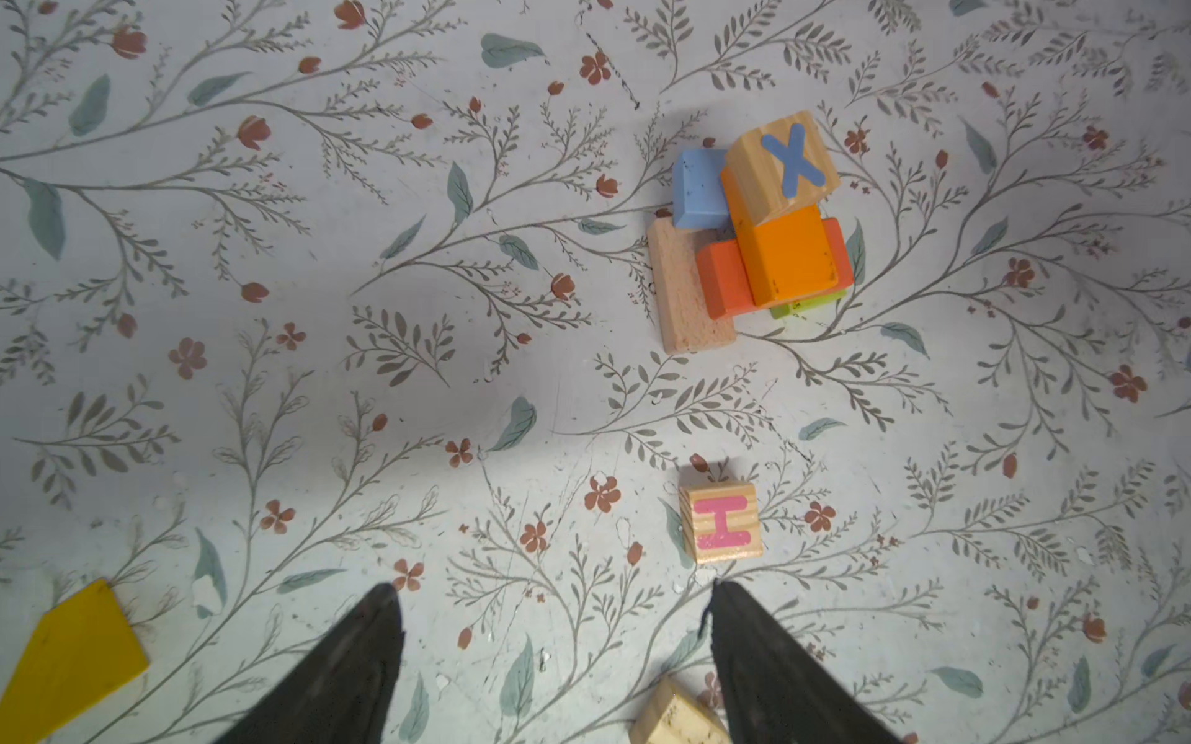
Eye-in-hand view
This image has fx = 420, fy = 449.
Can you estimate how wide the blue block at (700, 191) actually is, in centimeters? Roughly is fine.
approx. 2 cm
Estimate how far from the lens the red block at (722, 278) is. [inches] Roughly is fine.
approx. 7 in
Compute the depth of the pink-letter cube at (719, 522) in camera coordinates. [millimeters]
approx. 182 mm
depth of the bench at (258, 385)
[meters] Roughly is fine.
approx. 0.19 m
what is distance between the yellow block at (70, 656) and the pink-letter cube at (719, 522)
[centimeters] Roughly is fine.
approx. 27 cm
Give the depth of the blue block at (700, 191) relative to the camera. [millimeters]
approx. 182 mm
